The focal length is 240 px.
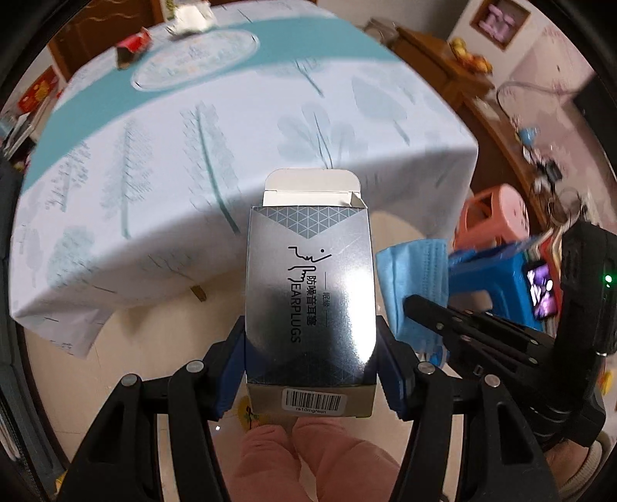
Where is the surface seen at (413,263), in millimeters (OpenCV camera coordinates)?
(86, 1, 178)

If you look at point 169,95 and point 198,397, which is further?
point 169,95

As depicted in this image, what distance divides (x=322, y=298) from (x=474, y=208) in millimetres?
1170

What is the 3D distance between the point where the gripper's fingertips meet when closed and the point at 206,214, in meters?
0.115

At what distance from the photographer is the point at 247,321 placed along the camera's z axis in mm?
101

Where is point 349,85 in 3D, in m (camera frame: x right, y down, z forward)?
(0.049, -0.205, 0.219)

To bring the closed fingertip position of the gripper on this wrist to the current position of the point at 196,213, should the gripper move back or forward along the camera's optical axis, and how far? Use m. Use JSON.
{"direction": "forward", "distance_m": 0.037}

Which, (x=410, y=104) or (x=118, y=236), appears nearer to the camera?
(x=118, y=236)

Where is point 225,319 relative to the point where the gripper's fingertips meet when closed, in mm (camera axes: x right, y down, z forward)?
(-281, 166, 637)

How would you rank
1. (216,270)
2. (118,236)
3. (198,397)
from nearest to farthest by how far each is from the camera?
(198,397) → (118,236) → (216,270)

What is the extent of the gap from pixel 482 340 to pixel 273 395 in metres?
0.114

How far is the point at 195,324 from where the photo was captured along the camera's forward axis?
74.9 cm

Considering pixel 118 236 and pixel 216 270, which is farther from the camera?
pixel 216 270

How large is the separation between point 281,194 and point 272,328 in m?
0.073

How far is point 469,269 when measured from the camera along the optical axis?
1.848ft

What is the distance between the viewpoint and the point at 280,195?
12.9cm

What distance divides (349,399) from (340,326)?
34 mm

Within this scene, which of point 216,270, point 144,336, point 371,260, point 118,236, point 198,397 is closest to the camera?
point 198,397

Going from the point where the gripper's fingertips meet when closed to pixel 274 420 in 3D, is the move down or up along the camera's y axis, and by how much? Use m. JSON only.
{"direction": "down", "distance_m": 0.503}

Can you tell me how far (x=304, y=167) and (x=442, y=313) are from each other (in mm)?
152

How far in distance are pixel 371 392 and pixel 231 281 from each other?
2.524 feet

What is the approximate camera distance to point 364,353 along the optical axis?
0.314 ft

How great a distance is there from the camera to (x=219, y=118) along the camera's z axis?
0.190 metres

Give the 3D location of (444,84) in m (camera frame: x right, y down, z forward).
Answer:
(0.659, -0.847, 0.755)

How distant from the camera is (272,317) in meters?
0.101

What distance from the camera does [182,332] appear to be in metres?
0.736

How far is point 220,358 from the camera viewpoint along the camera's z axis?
82 millimetres
